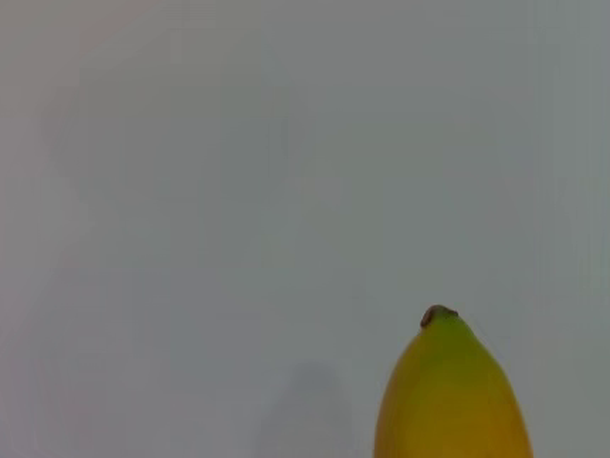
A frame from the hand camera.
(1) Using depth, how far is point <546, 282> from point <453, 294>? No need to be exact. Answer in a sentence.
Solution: Point <453, 294> lies at a distance from point <546, 282> of about 3 cm.
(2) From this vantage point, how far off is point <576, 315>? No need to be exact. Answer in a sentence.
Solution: Seen from the camera, point <576, 315> lies at a depth of 28 cm.
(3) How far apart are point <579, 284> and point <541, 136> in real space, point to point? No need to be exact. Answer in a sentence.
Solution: The Euclidean distance from point <579, 284> to point <541, 136> measures 6 cm.
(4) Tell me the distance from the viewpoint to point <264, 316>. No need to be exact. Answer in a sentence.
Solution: The image puts point <264, 316> at a depth of 28 cm.
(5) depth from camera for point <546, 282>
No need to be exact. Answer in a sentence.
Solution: From where the picture was taken, point <546, 282> is about 29 cm away.
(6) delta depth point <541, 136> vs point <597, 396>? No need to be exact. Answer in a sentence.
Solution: With point <597, 396> set to zero depth, point <541, 136> sits at 5 cm.
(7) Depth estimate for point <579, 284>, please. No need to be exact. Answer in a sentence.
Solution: Point <579, 284> is at a depth of 29 cm.
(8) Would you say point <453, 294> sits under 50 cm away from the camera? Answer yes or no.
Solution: Yes
